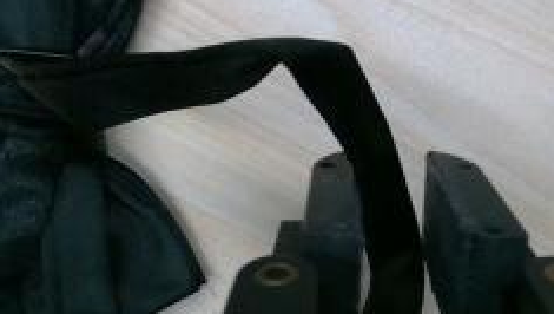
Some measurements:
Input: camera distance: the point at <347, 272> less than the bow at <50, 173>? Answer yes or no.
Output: yes
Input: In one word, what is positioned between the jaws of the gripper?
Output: Strap
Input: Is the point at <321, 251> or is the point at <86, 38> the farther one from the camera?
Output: the point at <86, 38>
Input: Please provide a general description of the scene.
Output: A dark fabric item resembling a bow tie lies at the left on a pale, wood-grained surface. A black band extends from it, bends, and runs down towards the lower right. Two dark gripper fingers are visible at the lower right, one on either side of the band.
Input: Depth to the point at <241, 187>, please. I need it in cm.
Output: 13.8 centimeters
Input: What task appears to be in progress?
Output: Grasping a dark fabric item
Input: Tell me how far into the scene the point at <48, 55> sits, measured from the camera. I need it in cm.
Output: 13.5 centimeters
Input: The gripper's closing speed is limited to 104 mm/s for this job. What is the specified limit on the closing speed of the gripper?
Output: 104 mm/s
